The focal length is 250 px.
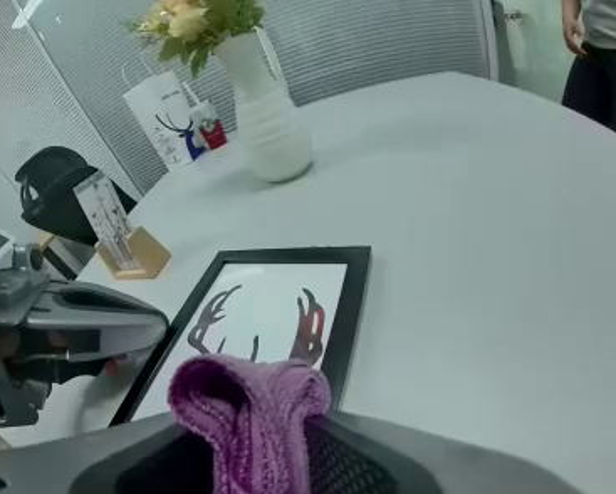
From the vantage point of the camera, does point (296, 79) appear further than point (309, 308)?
Yes

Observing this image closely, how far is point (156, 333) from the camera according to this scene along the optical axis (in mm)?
169

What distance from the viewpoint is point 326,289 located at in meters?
0.186

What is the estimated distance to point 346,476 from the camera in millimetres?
59

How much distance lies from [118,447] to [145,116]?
0.877 metres

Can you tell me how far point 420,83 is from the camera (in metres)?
0.721

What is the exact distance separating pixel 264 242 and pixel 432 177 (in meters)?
0.204

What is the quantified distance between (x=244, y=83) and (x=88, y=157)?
67.36 inches

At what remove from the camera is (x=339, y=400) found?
0.399 feet

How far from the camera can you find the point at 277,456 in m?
0.069

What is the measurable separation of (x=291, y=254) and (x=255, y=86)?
0.238m

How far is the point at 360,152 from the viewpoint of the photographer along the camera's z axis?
39.5 centimetres

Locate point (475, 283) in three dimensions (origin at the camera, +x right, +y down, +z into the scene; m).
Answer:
(0.119, 0.022, 0.168)

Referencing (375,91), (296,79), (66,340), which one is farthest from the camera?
(296,79)

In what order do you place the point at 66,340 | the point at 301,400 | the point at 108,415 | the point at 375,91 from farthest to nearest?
the point at 375,91 → the point at 108,415 → the point at 66,340 → the point at 301,400

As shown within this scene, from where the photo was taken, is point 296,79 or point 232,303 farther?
point 296,79

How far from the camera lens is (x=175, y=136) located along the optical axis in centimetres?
70.8

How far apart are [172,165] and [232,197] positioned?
1.689 feet

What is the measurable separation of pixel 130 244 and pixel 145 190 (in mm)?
1537

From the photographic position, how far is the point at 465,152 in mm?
319

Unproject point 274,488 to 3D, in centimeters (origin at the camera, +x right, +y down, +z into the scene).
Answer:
(-0.8, 8.0, 6.2)

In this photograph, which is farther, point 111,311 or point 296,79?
point 296,79

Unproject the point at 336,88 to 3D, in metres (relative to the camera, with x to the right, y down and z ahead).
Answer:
(0.169, -0.822, 1.262)
